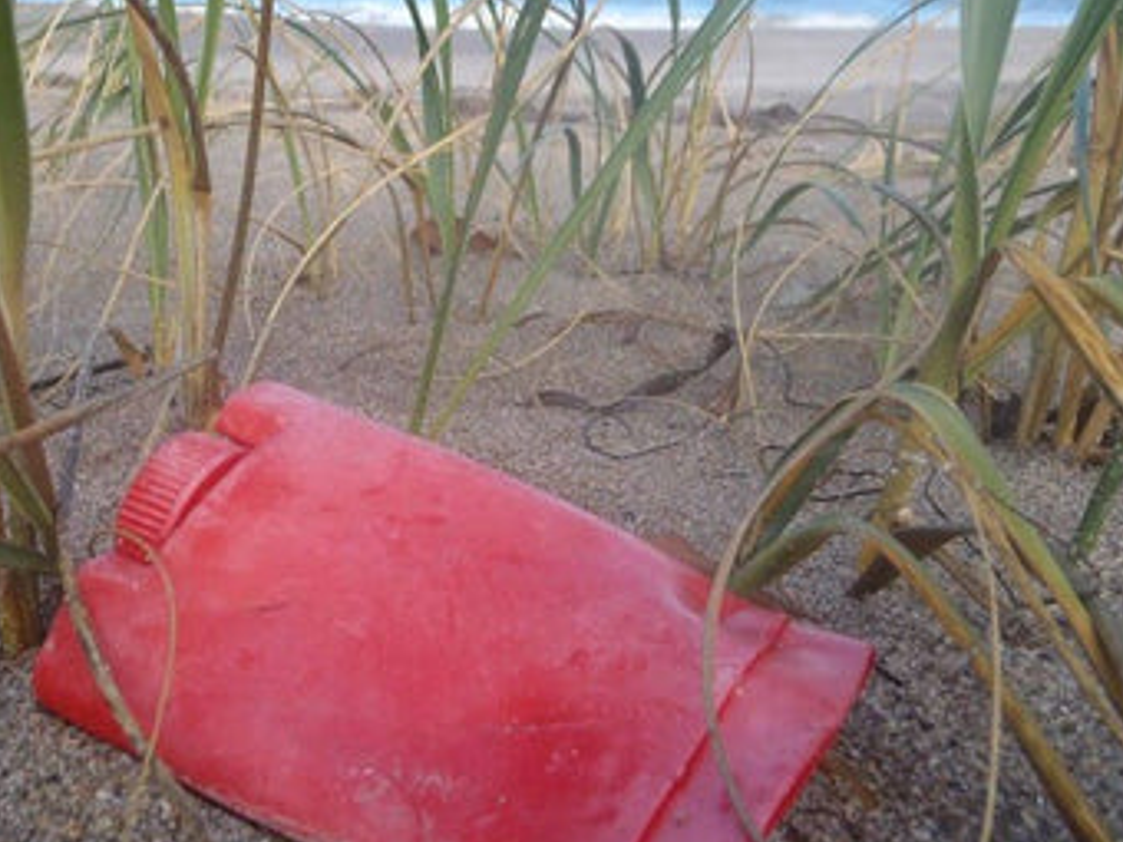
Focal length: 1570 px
Query: the camera and the red plastic container more than 9.9 centimeters apart? (Y/N)
Result: Y.
Query: please estimate depth for the surface at (576, 817)
Result: Approx. 23.6 centimeters.
Query: I need to know if the surface at (289, 520) is closer than 50 centimeters to the camera. (Y/N)
Result: Y.
